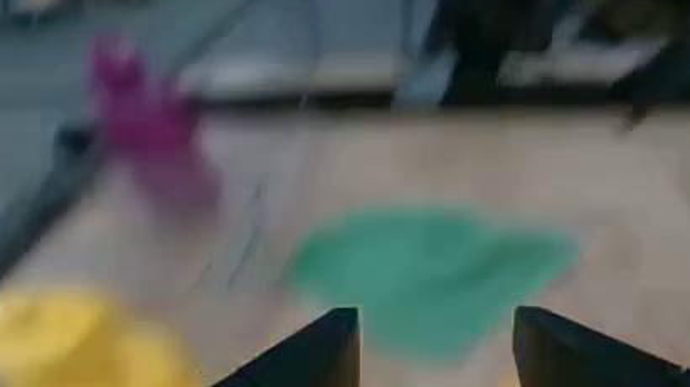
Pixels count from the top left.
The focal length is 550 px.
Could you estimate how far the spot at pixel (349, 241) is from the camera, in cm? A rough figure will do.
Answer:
About 48 cm.
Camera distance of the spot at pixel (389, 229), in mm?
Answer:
About 482 mm.
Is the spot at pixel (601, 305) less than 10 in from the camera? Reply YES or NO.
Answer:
NO.
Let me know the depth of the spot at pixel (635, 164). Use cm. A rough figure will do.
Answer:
About 51 cm.
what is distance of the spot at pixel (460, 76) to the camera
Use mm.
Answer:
About 641 mm.
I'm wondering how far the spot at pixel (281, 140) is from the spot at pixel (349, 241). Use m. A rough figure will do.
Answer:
About 0.20 m.
